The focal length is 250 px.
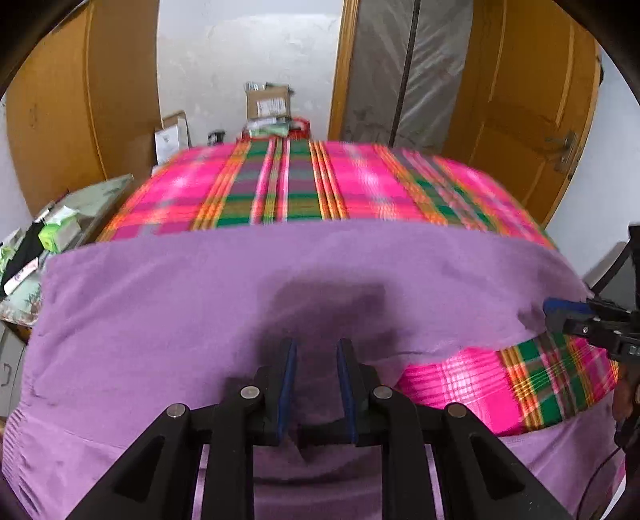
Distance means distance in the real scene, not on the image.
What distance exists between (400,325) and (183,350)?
0.15m

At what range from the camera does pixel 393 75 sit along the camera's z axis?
1.06 m

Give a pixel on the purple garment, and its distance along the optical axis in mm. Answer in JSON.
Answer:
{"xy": [239, 303], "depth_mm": 168}

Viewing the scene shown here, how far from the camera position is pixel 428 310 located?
0.17m

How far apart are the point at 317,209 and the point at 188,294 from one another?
0.17m

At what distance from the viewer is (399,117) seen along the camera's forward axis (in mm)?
1284

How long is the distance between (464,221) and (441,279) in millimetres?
152

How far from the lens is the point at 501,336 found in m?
0.17

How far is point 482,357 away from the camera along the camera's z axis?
15.8 cm

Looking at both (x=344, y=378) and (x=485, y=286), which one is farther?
(x=485, y=286)

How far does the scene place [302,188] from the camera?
0.30 meters

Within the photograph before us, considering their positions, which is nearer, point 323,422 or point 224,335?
point 323,422

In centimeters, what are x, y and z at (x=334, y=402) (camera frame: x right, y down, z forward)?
(0.9, 6.7, 12.4)

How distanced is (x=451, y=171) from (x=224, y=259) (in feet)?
1.54

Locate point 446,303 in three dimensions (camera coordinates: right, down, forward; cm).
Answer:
(10.4, 1.8, 17.9)

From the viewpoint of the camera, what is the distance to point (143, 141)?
85.1 centimetres

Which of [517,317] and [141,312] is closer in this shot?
[141,312]

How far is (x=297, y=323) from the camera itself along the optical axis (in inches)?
6.28
